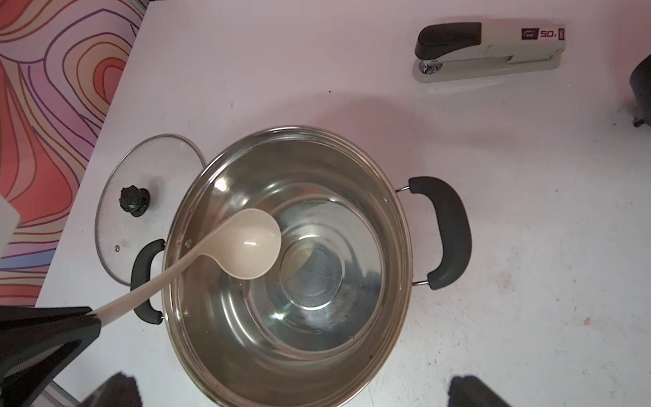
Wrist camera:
**Give me the range from the camera to the spot at (317, 362). [inches]**
It's 14.1 inches away.

**For the spot at (224, 400) and the spot at (506, 133), whose distance to the camera is larger?**
I'd go with the spot at (506, 133).

**Looking at this photo, is the spot at (424, 44) farther from the camera than the spot at (297, 38)? Yes or no?**
No

